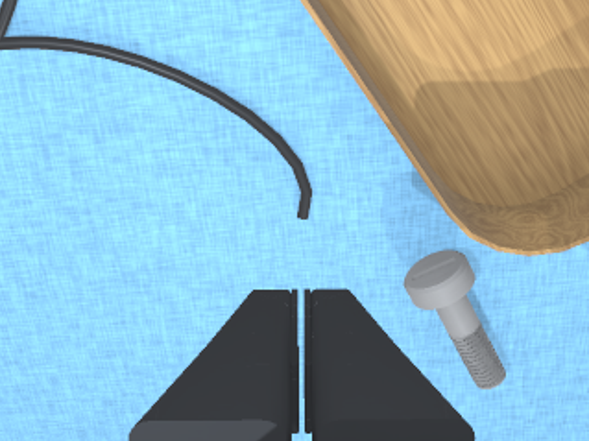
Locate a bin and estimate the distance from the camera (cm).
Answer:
(501, 17), 37.0 cm

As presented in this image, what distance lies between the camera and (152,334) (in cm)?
45.5

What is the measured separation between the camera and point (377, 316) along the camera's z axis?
0.447 metres

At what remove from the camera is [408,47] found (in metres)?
0.376

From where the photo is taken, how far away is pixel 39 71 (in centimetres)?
38.7

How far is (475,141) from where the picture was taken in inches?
15.63

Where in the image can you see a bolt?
(445,294)

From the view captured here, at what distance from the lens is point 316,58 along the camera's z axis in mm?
382

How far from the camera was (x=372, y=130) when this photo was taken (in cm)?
39.8
